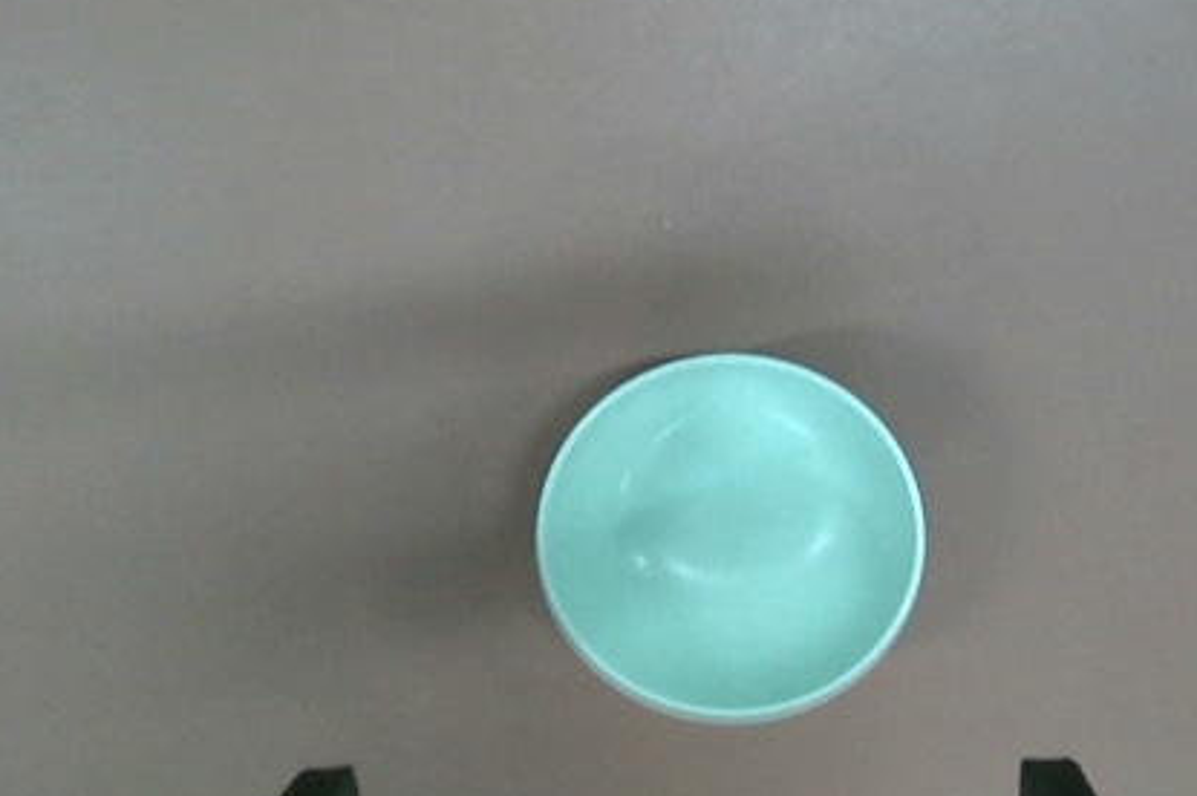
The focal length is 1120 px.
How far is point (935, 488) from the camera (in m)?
0.421
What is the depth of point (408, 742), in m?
0.440
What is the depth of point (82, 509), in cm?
41.9
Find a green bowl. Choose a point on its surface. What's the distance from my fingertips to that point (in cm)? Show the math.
Where the fingertips would meet: at (692, 782), depth ≈ 16.4 cm
Green bowl: at (731, 543), depth ≈ 41.5 cm
Ahead = object depth − fingertip depth = 41.5 − 16.4 = 25.1 cm
Right of the fingertips ≈ -0.2 cm
Down from the fingertips ≈ 0.2 cm
Distance = √(ahead² + right² + down²) = √(25.1² + (-0.2)² + 0.2²) = 25.1 cm
